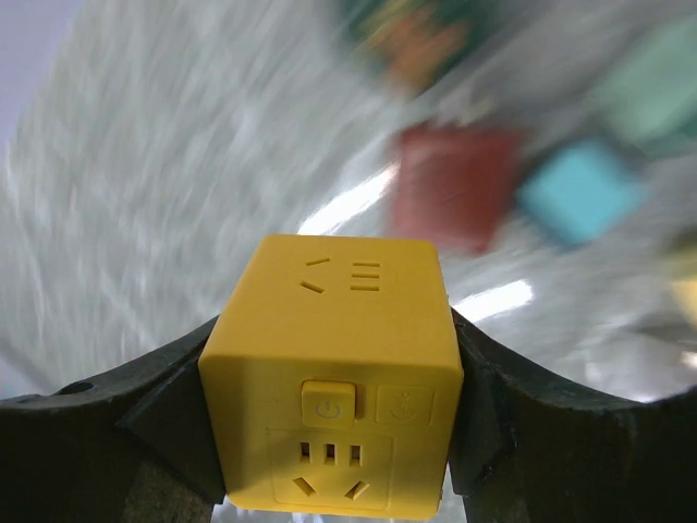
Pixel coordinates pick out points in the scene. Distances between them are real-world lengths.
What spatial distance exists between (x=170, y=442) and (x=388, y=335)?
5.0cm

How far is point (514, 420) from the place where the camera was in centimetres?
6.8

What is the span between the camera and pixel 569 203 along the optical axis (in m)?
0.208

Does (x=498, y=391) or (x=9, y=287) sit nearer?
(x=498, y=391)

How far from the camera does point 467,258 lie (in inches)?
10.64

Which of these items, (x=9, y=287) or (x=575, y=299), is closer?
(x=575, y=299)

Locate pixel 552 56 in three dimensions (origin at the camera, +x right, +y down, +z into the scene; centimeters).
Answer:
(9.8, -10.2, 21.2)

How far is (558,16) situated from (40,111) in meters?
0.444

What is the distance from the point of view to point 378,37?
0.181 metres

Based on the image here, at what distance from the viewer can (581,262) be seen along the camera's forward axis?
24.2cm

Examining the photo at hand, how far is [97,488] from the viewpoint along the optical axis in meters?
0.065

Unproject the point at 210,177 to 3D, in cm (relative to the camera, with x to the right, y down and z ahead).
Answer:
(-11.6, -6.5, 33.8)

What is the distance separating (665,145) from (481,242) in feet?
0.333

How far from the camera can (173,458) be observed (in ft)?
0.283

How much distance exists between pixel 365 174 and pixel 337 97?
51 millimetres

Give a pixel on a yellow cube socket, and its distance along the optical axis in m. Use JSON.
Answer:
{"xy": [338, 371], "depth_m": 0.090}

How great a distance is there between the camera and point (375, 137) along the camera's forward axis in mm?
267

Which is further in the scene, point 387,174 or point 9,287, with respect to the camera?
point 9,287
